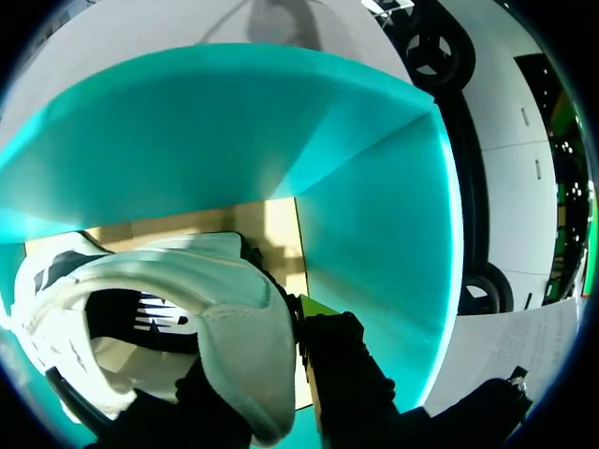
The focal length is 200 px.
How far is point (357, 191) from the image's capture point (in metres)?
0.092

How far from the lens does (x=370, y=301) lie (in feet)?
0.307

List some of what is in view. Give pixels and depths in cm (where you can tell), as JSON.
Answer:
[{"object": "teal shoebox", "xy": [375, 234], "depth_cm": 8.5}, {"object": "white shoe", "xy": [215, 310]}]

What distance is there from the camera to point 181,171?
6.7cm

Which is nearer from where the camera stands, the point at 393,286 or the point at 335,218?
the point at 393,286

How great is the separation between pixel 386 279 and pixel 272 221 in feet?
0.352

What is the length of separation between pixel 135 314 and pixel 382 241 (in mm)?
147

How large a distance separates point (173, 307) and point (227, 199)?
0.079 meters

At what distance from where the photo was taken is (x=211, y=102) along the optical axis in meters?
0.034

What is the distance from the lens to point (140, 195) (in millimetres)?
79

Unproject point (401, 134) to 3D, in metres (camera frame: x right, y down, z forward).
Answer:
(0.040, -0.032, 0.059)

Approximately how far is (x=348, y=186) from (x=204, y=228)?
4.45 inches

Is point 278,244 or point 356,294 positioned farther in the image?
point 278,244

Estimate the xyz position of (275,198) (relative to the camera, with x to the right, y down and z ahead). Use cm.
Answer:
(-1.3, -2.0, 16.3)

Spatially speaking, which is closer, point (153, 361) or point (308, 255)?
point (153, 361)

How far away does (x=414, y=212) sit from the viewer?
6.2cm

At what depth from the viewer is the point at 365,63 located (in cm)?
21.8

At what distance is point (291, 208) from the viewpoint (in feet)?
0.562
